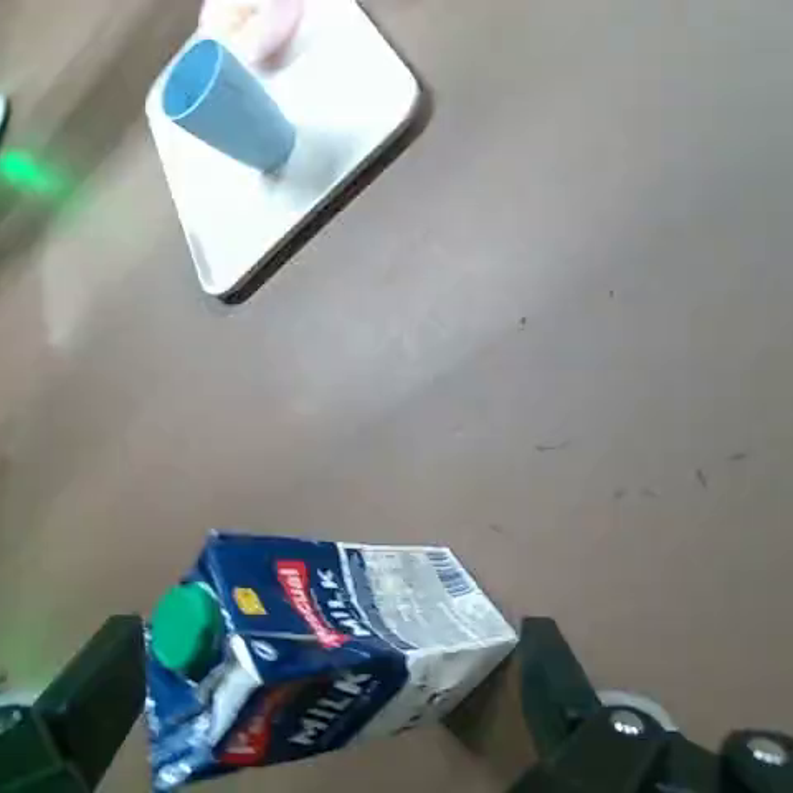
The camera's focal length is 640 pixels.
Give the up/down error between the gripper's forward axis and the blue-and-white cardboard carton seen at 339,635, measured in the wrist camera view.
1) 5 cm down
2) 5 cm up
1

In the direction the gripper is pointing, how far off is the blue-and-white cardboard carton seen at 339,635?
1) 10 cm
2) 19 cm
1

